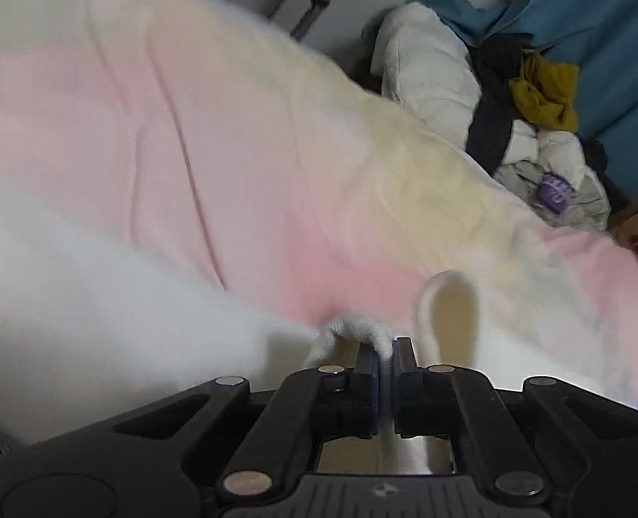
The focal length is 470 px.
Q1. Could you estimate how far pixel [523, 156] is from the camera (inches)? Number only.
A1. 43.9

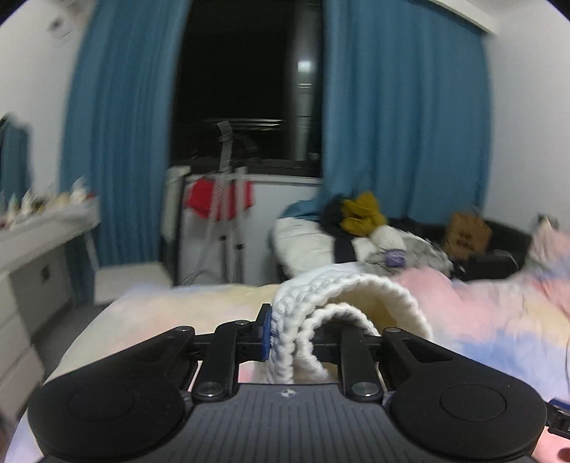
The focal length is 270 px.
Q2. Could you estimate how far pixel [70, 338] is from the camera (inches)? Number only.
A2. 51.0

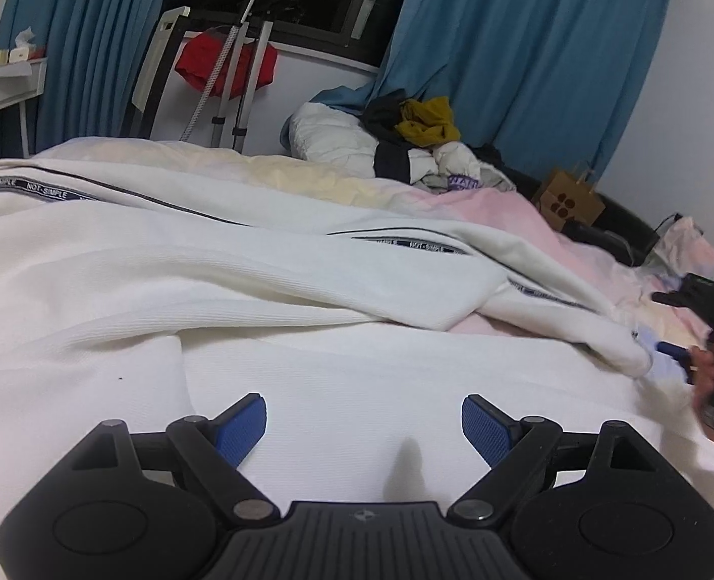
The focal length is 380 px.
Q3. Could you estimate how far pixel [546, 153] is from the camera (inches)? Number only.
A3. 71.9

